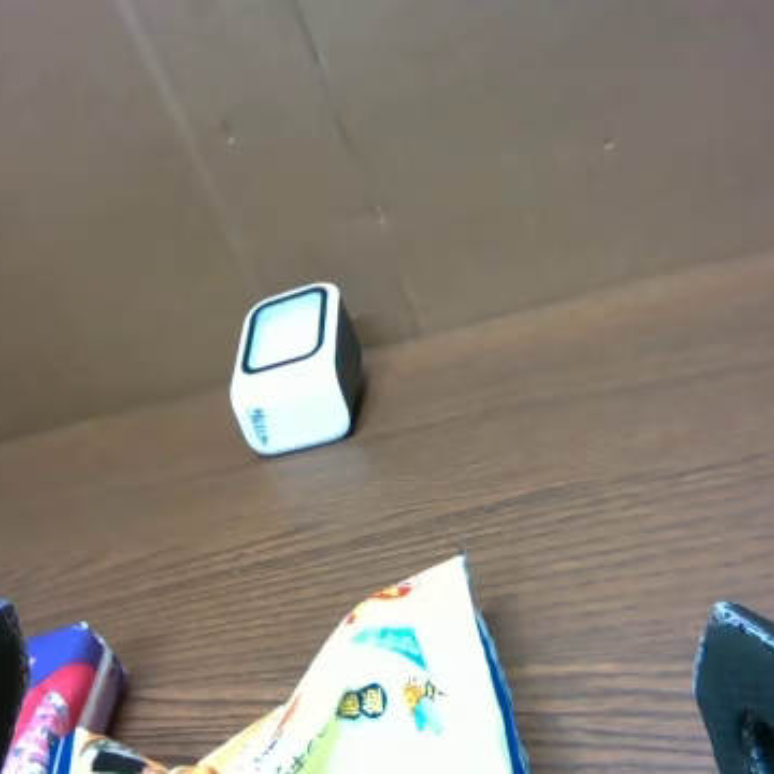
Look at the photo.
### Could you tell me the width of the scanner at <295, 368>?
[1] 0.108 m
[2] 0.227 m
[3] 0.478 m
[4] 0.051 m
[1] 0.108 m

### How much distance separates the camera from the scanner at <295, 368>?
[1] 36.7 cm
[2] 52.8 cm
[2] 52.8 cm

